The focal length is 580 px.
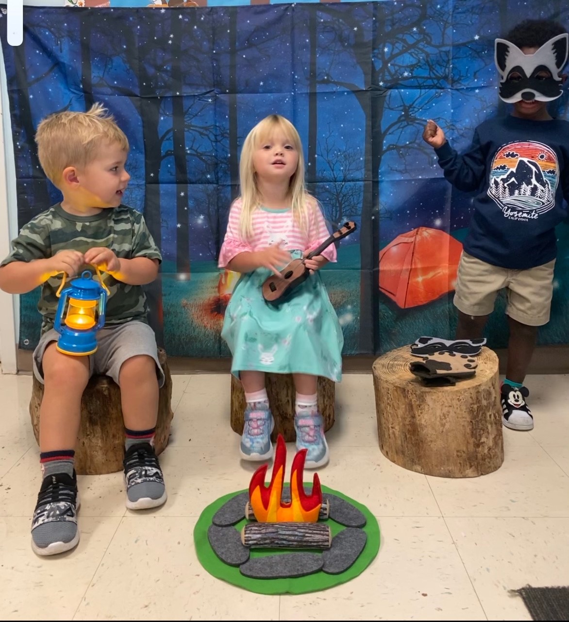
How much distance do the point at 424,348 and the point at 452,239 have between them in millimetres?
672

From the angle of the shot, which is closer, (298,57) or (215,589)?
(215,589)

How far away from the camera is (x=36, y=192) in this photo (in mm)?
2418

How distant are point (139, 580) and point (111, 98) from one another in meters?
1.84

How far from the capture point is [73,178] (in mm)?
1691

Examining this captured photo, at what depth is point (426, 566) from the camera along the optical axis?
4.41 ft

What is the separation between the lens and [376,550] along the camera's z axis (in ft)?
4.57

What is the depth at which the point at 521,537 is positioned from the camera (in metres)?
1.45

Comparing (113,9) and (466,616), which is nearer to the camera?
(466,616)

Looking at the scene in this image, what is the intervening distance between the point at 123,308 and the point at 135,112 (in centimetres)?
99

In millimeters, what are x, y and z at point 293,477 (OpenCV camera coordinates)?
(24, 417, 1452)

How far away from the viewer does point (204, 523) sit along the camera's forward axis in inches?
59.1

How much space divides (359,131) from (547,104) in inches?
29.3

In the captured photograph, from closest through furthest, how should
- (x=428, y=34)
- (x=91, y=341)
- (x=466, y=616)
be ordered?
(x=466, y=616)
(x=91, y=341)
(x=428, y=34)

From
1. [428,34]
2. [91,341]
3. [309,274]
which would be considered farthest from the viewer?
[428,34]

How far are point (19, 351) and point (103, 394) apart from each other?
115 centimetres

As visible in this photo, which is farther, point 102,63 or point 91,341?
point 102,63

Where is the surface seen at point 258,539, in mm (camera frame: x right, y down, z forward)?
(-63, 544, 1383)

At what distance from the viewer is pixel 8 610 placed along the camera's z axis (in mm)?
1216

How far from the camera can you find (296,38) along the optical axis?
229 centimetres

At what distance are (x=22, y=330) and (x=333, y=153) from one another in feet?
5.13

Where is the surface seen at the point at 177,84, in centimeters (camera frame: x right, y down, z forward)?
(-43, -91, 234)

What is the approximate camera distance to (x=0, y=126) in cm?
240
